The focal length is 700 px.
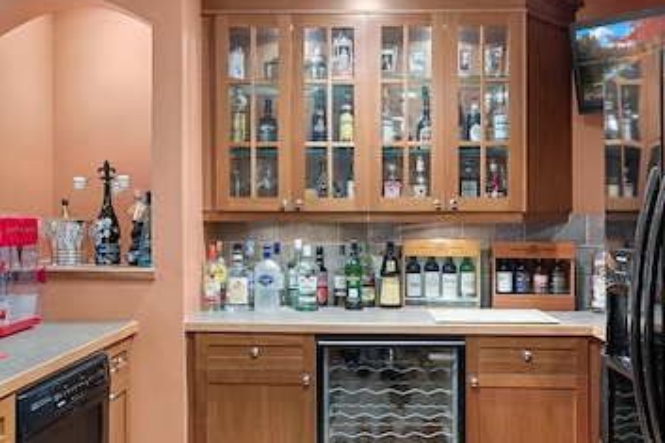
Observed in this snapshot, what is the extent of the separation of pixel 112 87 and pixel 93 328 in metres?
1.36

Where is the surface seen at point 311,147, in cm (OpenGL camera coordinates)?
(-10, 34, -330)

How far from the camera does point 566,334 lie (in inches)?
115

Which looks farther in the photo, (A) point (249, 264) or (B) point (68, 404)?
(A) point (249, 264)

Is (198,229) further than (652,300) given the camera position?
Yes

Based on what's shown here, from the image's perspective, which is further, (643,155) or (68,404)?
(68,404)

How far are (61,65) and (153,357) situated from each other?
161cm

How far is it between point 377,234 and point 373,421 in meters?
0.95

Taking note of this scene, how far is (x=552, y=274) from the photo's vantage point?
3474 mm

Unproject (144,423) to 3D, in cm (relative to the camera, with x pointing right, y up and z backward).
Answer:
(-79, -84, -291)

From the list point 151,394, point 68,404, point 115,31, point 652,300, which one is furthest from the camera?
point 115,31

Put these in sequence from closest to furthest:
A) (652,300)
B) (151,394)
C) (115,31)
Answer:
(652,300), (151,394), (115,31)

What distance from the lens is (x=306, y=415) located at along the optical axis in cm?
293

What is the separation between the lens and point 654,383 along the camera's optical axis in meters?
1.31

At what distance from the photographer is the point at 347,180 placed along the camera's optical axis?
10.9 feet

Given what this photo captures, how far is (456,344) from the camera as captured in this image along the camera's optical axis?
9.58 feet

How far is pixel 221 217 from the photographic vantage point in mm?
3309

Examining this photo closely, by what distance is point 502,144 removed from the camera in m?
3.29

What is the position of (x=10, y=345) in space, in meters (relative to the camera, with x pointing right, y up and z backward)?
(-1.07, -0.41, -2.32)

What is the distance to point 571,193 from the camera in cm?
341

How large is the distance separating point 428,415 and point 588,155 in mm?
1472

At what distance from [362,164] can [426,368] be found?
3.18ft

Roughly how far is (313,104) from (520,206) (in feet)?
3.55
